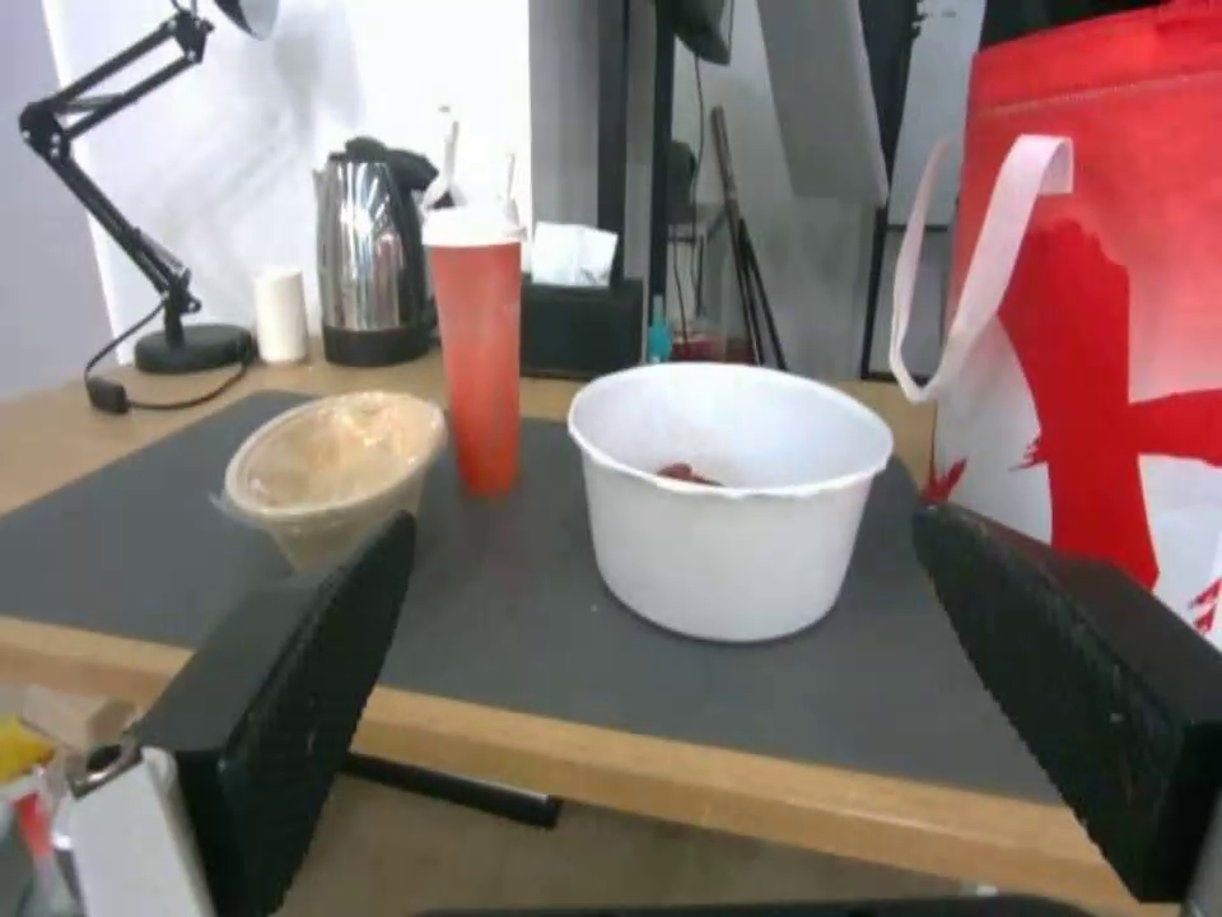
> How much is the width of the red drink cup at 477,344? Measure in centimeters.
About 6.7 centimeters, judging by the image.
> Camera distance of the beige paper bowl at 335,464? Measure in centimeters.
The camera is 53.0 centimeters from the beige paper bowl at 335,464.
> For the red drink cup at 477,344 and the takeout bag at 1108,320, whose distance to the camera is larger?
The red drink cup, it's more distant.
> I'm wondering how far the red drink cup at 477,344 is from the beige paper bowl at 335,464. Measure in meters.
Looks like 0.146 meters.
